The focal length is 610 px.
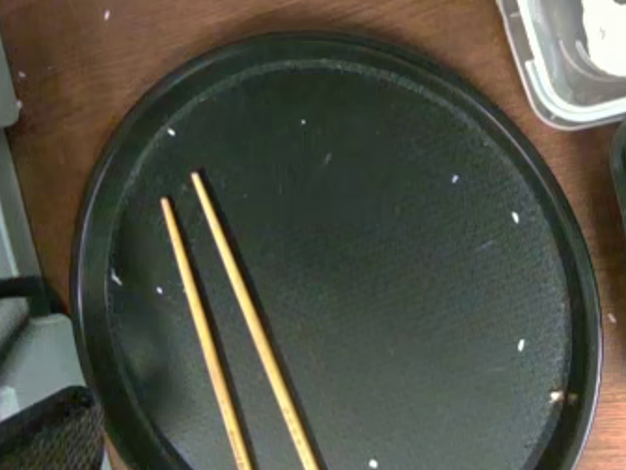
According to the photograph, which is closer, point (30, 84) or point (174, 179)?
point (174, 179)

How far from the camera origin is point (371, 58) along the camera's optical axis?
13.82 inches

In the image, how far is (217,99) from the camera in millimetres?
407

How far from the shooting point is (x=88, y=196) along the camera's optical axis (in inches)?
17.51

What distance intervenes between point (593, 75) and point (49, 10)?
15.31 inches

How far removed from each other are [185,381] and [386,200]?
204 millimetres

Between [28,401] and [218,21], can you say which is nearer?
[218,21]

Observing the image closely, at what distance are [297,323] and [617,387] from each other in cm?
19.9

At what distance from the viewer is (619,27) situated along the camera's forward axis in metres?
0.28

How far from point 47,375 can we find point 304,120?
0.27 meters

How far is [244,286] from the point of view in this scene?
41.8cm

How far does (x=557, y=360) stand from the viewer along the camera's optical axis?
33.4 cm

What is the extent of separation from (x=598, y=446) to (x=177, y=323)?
0.944 ft

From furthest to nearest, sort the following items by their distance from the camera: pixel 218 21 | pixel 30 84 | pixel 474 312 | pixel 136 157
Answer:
pixel 30 84 > pixel 136 157 > pixel 218 21 > pixel 474 312

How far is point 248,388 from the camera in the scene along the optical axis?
0.43 meters

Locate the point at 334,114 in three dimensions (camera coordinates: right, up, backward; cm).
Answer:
(1.4, 7.4, -37.2)

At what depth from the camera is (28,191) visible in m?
0.50

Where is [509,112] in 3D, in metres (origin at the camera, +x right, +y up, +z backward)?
(0.112, 0.069, -0.330)

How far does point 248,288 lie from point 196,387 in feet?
0.29

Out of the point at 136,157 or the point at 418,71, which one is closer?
the point at 418,71

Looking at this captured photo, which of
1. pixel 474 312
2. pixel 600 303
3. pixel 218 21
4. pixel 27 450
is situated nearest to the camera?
pixel 27 450

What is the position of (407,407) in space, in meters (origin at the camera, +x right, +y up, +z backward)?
(0.059, -0.107, -0.380)

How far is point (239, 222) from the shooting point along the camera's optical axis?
1.356 ft
